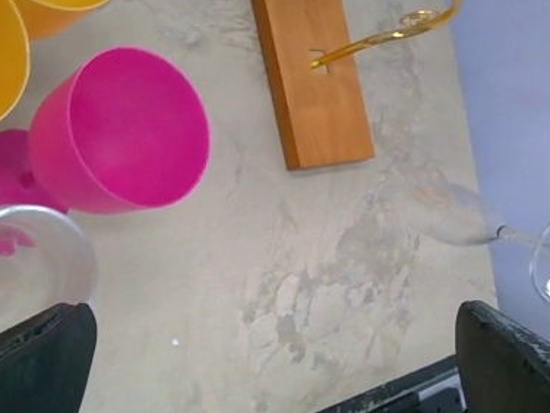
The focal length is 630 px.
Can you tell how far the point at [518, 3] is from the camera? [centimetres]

Maybe 84.4 centimetres.

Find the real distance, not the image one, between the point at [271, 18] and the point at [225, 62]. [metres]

Best guess: 0.067 metres.

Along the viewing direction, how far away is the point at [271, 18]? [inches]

About 24.1 inches.

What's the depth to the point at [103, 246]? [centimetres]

I'd say 47.9 centimetres.

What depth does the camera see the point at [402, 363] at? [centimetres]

About 70.1 centimetres.

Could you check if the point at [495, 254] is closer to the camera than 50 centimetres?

No

